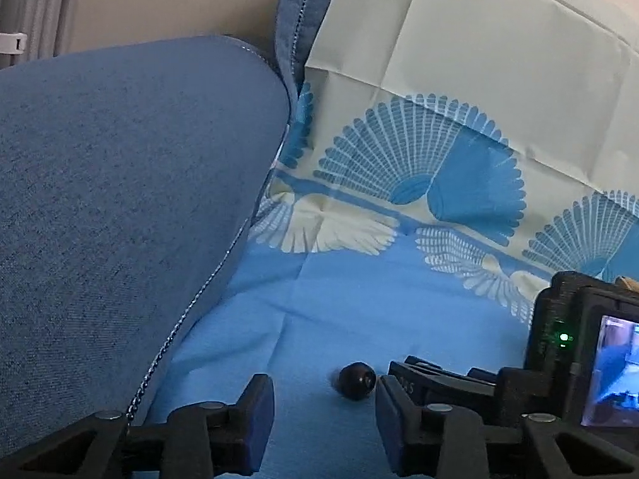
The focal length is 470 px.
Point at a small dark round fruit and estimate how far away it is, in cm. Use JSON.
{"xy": [356, 381], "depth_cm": 32.8}
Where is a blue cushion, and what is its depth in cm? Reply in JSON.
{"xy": [12, 293], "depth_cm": 12.1}
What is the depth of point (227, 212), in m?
0.336
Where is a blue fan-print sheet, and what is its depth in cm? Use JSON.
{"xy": [380, 256], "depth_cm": 51.9}
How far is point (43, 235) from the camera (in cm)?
14.1
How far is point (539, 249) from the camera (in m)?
0.592
